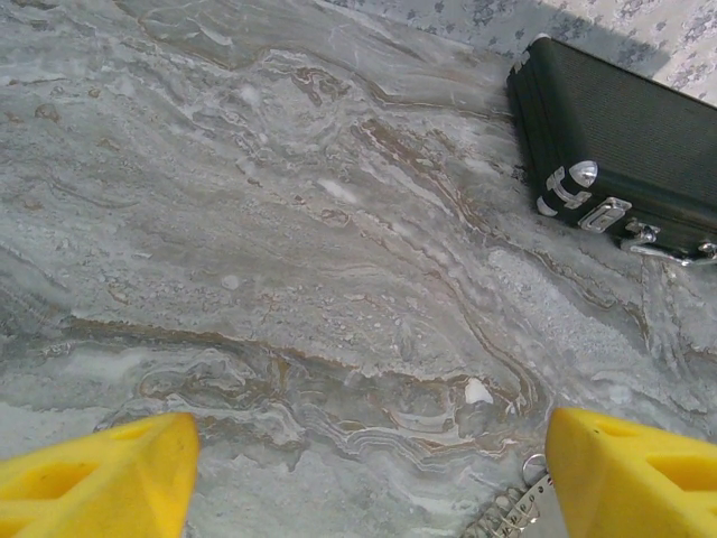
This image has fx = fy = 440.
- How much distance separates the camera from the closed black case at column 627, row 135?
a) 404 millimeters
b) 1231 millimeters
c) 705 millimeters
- a) 404 millimeters
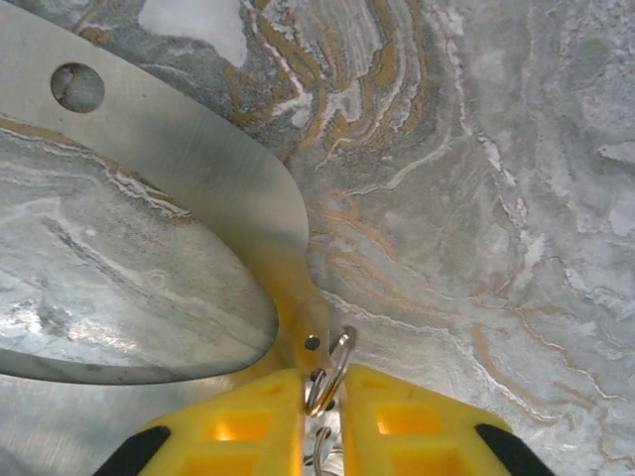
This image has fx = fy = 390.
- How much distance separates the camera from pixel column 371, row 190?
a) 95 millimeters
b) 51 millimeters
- a) 95 millimeters
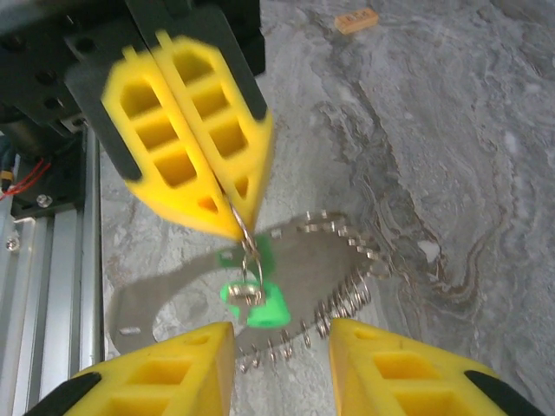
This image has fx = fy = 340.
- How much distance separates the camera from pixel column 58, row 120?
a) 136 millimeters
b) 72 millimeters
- a) 136 millimeters
